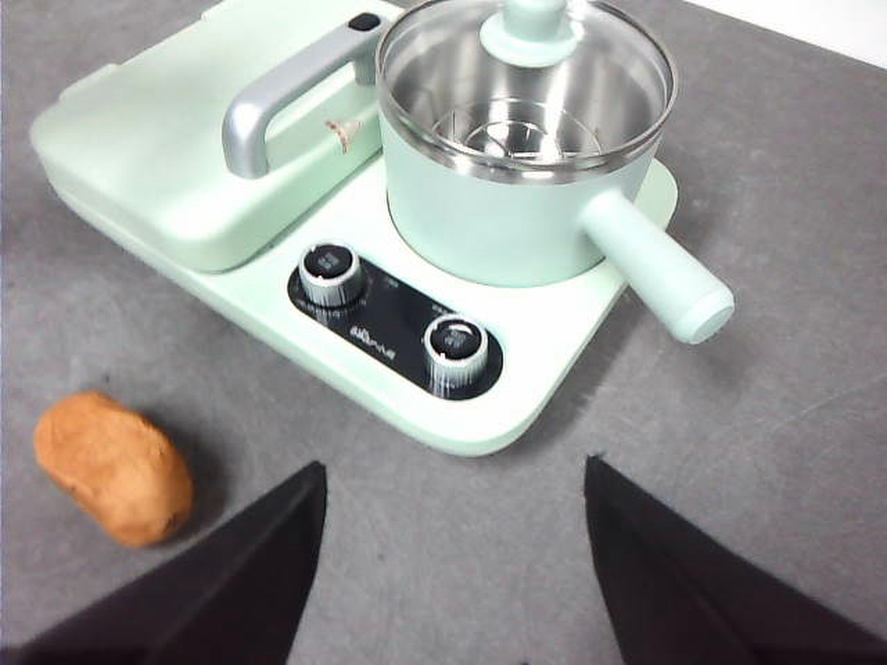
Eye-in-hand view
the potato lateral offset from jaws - 16.5 centimeters to the left.
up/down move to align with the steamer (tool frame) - 1.7 centimeters up.
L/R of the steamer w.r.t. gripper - Right.
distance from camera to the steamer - 30.8 centimeters.
